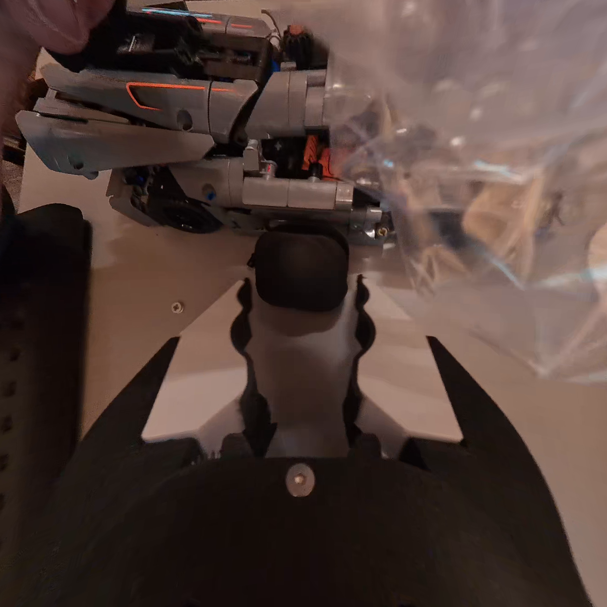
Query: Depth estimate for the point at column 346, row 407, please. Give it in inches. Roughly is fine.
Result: The camera is 6 in from the point at column 346, row 407.
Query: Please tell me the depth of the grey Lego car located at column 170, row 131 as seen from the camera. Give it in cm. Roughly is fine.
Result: Roughly 12 cm.
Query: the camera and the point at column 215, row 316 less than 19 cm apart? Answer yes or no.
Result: Yes.
